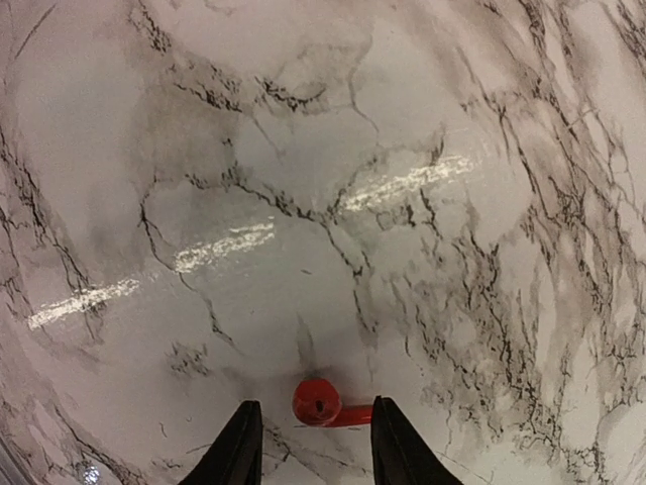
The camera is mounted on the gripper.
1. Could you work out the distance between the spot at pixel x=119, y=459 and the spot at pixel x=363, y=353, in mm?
Around 120 mm
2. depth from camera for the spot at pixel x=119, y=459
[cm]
Around 11.8 cm
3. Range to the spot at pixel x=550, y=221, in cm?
Around 10.7 cm
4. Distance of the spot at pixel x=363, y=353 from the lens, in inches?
Around 4.4 in
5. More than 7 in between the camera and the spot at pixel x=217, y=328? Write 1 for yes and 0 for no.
0
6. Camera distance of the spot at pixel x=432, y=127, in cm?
Around 10.3 cm
